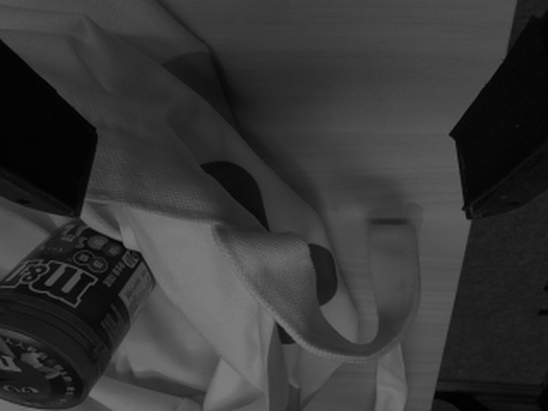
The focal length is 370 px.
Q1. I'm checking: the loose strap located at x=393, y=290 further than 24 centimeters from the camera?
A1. No

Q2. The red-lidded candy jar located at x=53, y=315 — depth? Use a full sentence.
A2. The distance between the camera and the red-lidded candy jar located at x=53, y=315 comes out to 16.8 centimeters.

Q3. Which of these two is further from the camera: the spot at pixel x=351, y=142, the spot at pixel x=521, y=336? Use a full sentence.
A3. Comparing the spot at pixel x=351, y=142 with the spot at pixel x=521, y=336, the object at greater depth is the spot at pixel x=521, y=336.

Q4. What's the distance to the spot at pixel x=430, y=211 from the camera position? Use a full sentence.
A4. The spot at pixel x=430, y=211 appears at a camera distance of 20.0 centimeters.

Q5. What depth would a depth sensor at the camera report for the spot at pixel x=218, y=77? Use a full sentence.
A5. The distance between the camera and the spot at pixel x=218, y=77 comes out to 18.2 centimeters.

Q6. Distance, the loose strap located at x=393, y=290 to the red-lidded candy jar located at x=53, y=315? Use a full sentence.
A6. Going straight from the loose strap located at x=393, y=290 to the red-lidded candy jar located at x=53, y=315 covers 15.0 centimeters.

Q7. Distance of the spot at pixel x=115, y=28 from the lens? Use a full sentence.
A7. The spot at pixel x=115, y=28 lies at roughly 16.1 centimeters from the camera.

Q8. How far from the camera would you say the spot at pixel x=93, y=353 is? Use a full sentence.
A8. The distance from the camera to the spot at pixel x=93, y=353 is 17.4 centimeters.

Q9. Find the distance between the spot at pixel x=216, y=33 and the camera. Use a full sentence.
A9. From the viewpoint of this photo, the spot at pixel x=216, y=33 is 17.3 centimeters away.

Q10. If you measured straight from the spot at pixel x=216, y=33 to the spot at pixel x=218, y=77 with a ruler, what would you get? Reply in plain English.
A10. Straight-line distance, the spot at pixel x=216, y=33 to the spot at pixel x=218, y=77: 2.0 centimeters.

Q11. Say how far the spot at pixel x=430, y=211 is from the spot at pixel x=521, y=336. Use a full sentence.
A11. The actual distance between the spot at pixel x=430, y=211 and the spot at pixel x=521, y=336 is close to 108.7 centimeters.

